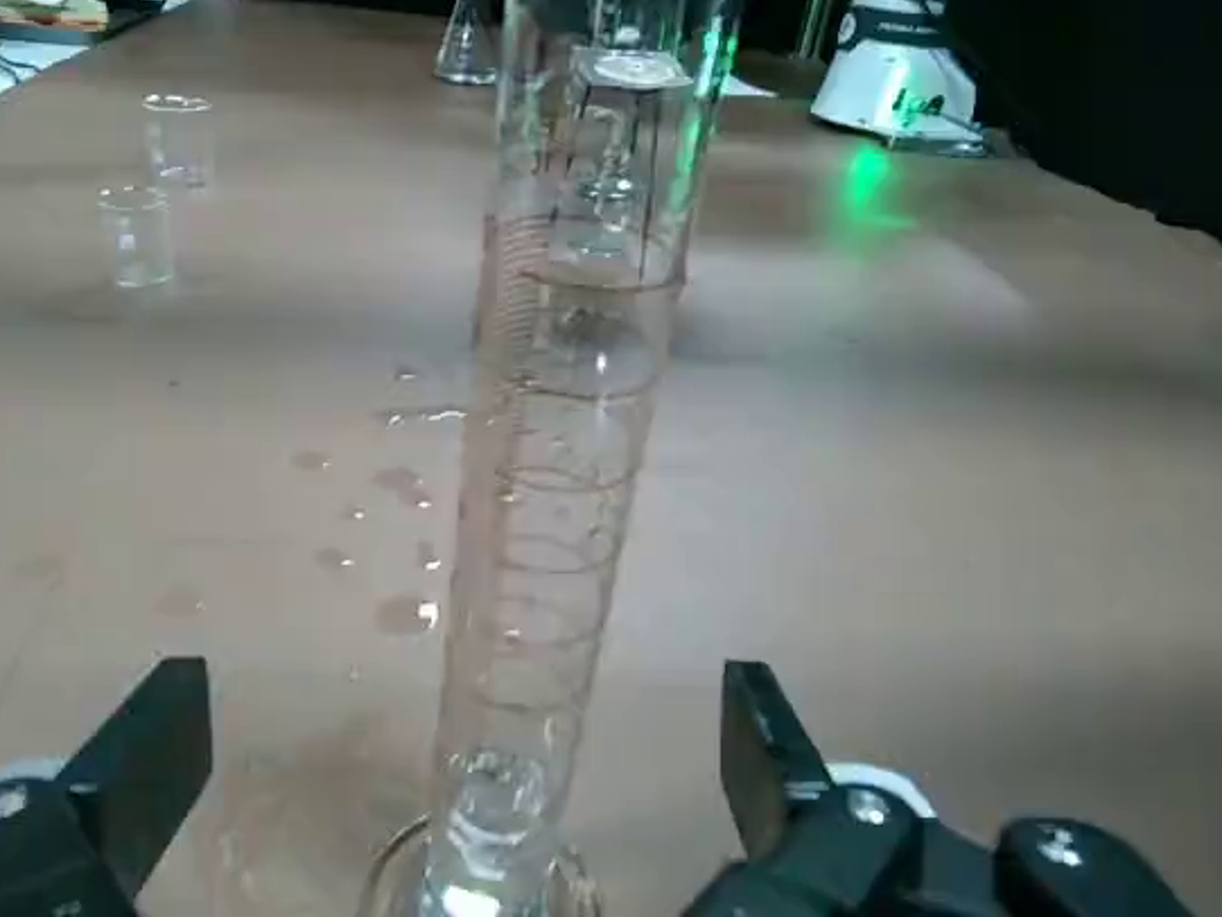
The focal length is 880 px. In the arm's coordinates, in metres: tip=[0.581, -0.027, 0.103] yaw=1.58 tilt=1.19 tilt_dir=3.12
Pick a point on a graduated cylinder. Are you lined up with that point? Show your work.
Graduated cylinder: at (559, 446)
Spot straight below the gripper: (455, 853)
Offset right in the picture ≈ 0.011 m
Offset up in the picture ≈ 0.006 m
Picture right, in the arm's axes = (cos(yaw), sin(yaw)) = (cos(1.58), sin(1.58)) = (-0.009, 1.000)
Picture up, in the arm's axes = (-sin(yaw), cos(yaw)) = (-1.000, -0.009)
Move = offset right · picture right + offset up · picture up = 0.011 · (-0.009, 1.000) + 0.006 · (-1.000, -0.009) = (-0.006, 0.011) m
New position = tip + move = (0.581, -0.027) + (-0.006, 0.011) = (0.575, -0.016) m
Length of the move = √((-0.006)² + 0.011²) = 0.013 m
Lined up (within 0.02 m)? 0.013 < 0.02, so yes
